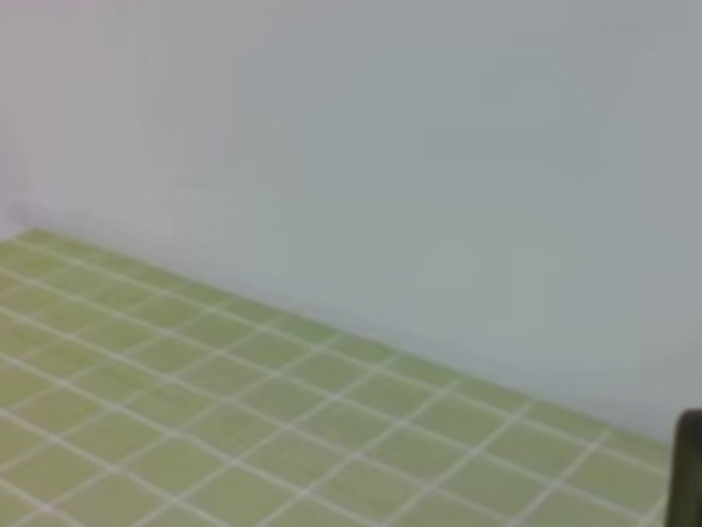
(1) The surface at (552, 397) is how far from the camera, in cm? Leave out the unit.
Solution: 57.5
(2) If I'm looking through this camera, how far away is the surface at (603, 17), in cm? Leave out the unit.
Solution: 48.2
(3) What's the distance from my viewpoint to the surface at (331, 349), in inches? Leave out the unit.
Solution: 25.3
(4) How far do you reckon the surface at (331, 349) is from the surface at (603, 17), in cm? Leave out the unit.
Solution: 26.6
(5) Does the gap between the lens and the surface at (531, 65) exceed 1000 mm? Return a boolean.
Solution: false
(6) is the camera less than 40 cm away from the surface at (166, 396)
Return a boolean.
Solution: false
